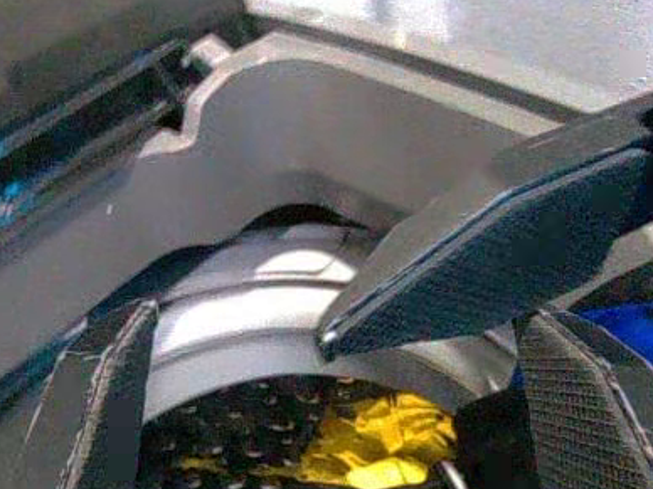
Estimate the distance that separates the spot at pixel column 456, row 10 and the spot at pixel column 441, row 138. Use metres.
0.467 m
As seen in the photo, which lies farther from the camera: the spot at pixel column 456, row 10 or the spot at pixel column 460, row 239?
the spot at pixel column 456, row 10
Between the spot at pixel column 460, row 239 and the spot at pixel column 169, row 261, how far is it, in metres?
0.338 m
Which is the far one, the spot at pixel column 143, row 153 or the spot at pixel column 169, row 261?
the spot at pixel column 169, row 261
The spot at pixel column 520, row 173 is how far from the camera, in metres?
0.116 m
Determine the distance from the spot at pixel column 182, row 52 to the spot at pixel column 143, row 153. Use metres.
0.055 m
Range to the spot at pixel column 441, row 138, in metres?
0.305 m
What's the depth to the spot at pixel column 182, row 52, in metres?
0.340 m
